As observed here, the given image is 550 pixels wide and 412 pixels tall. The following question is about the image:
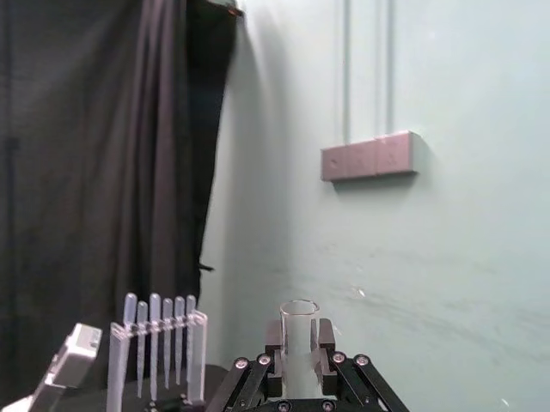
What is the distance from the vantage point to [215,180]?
1.470 meters

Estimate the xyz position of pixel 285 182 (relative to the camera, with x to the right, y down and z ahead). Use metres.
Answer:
(0.024, -0.095, 1.106)

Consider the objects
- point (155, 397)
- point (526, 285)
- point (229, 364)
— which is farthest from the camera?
point (229, 364)

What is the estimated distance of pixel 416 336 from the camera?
0.736 m

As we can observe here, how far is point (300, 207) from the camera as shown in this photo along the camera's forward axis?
3.439ft

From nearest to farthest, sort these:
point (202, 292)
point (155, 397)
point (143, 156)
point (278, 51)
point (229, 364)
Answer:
point (155, 397), point (143, 156), point (278, 51), point (229, 364), point (202, 292)

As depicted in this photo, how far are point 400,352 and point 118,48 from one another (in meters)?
1.290

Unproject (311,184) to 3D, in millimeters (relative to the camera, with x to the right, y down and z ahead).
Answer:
(99, -79, 1015)

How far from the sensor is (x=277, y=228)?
3.710 feet

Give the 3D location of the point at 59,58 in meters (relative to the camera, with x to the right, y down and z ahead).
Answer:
(-0.701, -0.490, 1.073)

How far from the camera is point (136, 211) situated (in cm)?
103.5

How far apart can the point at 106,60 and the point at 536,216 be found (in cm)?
129.7

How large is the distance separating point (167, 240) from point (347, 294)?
0.515 m

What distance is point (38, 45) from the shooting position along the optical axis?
1045 millimetres

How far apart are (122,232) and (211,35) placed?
0.818m

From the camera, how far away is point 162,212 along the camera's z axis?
0.950 meters

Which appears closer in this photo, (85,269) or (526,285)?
(526,285)

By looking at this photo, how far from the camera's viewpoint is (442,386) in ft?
2.255

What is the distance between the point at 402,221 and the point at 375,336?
0.944ft

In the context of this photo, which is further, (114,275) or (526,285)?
(114,275)

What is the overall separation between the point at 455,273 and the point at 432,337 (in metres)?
0.147

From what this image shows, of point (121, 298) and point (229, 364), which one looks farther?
point (229, 364)

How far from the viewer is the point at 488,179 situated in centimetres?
64.2
